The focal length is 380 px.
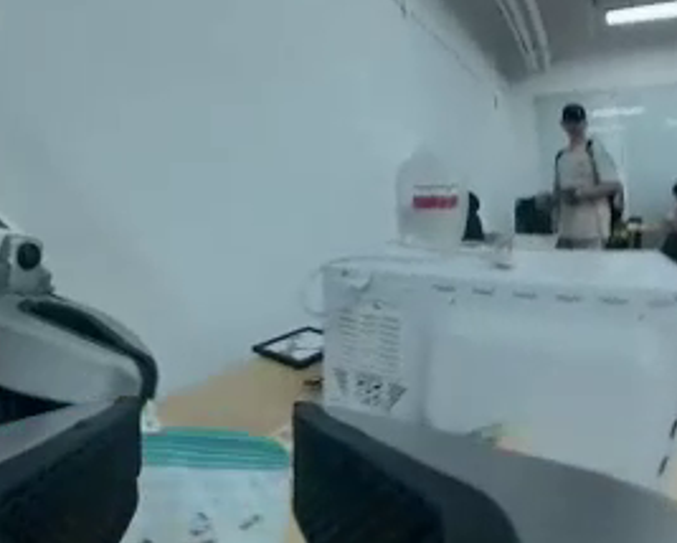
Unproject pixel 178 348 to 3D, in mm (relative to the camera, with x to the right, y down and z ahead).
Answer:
(-358, 189, 833)

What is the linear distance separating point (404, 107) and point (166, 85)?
4.666ft

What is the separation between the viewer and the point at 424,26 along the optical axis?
2.182 metres

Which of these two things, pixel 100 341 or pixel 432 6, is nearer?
pixel 100 341

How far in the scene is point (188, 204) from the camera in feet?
2.724

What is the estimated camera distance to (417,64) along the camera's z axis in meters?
2.050

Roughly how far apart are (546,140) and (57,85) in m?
5.783

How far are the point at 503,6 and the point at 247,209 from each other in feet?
11.245

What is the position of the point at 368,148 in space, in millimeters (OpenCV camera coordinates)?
(140, -502, 1578)

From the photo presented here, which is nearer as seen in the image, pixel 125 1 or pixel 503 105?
pixel 125 1

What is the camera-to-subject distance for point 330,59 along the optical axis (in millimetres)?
1308

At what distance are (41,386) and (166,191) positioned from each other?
0.723 m

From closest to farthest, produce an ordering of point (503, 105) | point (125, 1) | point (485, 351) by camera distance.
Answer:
point (485, 351), point (125, 1), point (503, 105)

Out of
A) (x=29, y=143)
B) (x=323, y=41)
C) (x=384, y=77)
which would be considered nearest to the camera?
(x=29, y=143)

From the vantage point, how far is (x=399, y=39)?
1843mm

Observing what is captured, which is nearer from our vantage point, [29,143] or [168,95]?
[29,143]

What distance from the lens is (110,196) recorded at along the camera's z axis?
25.84 inches

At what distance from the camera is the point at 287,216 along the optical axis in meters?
1.154

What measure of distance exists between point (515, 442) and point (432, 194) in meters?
1.487

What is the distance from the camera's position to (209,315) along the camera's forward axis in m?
0.912

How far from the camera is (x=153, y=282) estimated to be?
764 millimetres

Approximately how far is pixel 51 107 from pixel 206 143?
390 millimetres

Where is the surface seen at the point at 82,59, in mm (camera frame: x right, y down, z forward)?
(-482, -418, 562)
